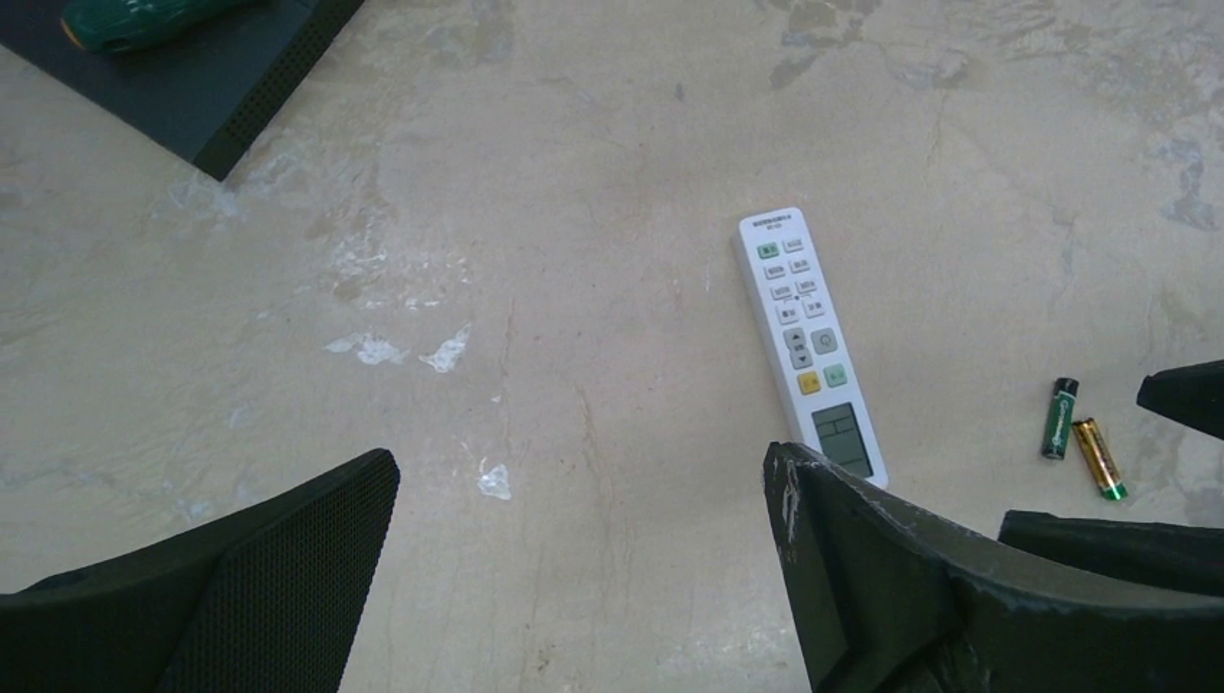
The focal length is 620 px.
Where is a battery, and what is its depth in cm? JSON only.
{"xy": [1099, 458], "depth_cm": 32.0}
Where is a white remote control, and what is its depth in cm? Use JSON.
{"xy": [780, 266], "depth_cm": 31.3}
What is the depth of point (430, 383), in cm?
31.4
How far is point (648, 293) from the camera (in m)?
0.33
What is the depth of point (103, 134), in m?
0.33
